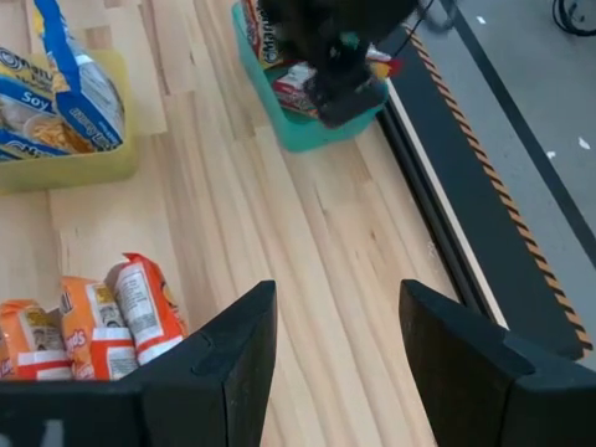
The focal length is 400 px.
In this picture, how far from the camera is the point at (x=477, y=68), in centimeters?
169.8cm, roughly.
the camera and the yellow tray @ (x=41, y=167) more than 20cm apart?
Yes
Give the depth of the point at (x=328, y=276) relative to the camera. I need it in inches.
Approximately 16.9in.
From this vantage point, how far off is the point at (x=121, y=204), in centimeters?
I'd estimate 43.5cm.
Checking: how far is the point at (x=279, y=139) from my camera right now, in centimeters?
Close to 47.8cm.
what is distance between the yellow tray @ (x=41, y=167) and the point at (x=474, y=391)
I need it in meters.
That's roughly 0.426m.
